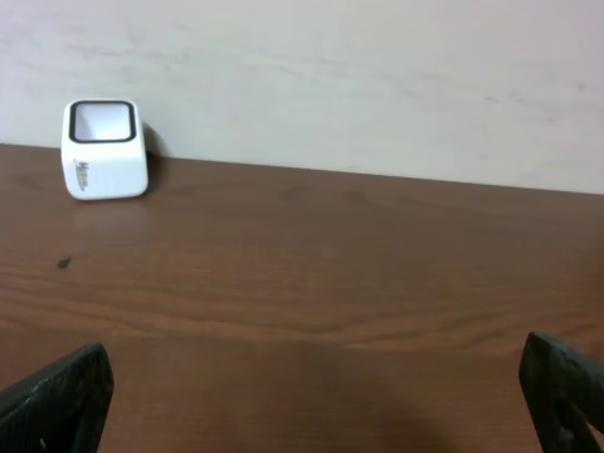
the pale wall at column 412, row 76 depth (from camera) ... 53.5 cm
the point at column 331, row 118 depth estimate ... 56.6 cm
